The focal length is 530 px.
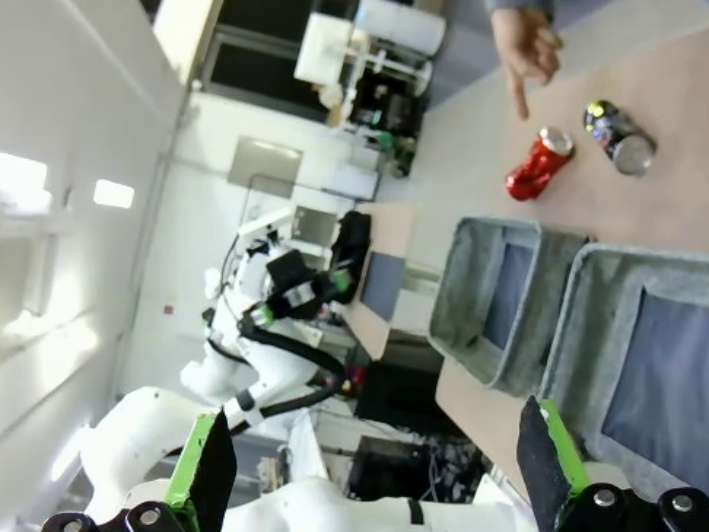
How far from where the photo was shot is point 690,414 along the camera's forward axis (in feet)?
1.338

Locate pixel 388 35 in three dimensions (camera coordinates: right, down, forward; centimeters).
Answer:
(32.2, -207.5, 454.0)

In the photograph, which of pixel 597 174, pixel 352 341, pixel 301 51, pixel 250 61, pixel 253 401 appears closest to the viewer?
pixel 597 174

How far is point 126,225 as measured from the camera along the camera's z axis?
452.7 centimetres

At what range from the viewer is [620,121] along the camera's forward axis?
58.3 cm

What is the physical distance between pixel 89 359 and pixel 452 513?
162.86 inches

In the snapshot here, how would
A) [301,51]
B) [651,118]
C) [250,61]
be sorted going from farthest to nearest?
[250,61] > [301,51] > [651,118]

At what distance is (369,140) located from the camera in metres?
5.160

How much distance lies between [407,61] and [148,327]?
381.8cm

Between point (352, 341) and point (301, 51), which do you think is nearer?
point (352, 341)

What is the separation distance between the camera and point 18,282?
2753 mm

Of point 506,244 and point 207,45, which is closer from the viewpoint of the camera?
point 506,244

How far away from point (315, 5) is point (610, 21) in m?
3.476

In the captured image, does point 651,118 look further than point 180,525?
Yes

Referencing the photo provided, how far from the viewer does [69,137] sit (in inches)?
122.04

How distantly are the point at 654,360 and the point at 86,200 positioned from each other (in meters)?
3.879

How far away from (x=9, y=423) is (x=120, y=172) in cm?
224.8

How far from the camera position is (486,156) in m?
3.186

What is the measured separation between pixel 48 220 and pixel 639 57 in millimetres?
3349

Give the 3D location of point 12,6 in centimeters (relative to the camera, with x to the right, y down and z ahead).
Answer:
(-168.8, -131.7, 206.8)

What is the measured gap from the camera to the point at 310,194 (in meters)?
5.421

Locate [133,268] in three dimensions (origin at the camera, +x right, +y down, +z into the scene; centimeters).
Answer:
(-216.9, 2.1, 498.3)

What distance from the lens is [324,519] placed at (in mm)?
743
